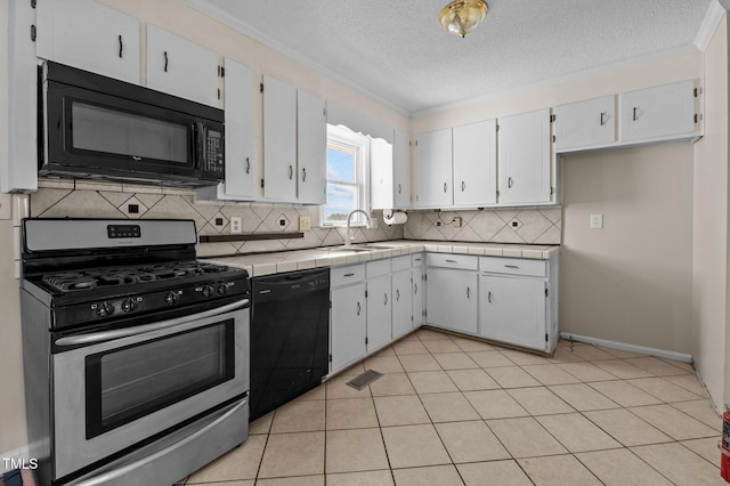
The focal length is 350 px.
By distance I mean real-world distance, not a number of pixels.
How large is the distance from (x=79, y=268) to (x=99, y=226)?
23cm

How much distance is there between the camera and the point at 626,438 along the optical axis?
5.98ft

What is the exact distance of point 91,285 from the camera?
1.31 m

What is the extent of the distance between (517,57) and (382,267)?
1.99 metres

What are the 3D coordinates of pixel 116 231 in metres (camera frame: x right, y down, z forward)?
(-1.30, -0.06, 1.83)

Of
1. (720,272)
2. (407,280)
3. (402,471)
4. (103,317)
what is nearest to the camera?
(103,317)

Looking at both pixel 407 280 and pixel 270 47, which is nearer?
pixel 270 47

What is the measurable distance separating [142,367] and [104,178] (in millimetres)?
996

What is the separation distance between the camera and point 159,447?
1.45m

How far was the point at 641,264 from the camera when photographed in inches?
119

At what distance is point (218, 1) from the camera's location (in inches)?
81.1

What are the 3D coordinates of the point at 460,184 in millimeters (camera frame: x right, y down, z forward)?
(1016, -627, 3713)

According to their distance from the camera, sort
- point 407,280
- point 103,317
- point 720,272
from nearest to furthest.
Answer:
1. point 103,317
2. point 720,272
3. point 407,280

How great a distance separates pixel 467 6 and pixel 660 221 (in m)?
2.40

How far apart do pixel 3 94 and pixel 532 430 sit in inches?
117

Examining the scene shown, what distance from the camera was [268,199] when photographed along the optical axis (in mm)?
2410

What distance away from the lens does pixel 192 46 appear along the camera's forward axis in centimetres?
201

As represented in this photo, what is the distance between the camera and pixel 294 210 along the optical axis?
2.96 m

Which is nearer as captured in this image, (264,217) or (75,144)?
(75,144)

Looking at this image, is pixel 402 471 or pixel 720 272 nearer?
pixel 402 471

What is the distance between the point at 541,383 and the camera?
8.04 feet

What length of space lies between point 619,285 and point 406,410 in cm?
236

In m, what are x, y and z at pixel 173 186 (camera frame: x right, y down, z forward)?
(-1.16, -0.34, 2.11)
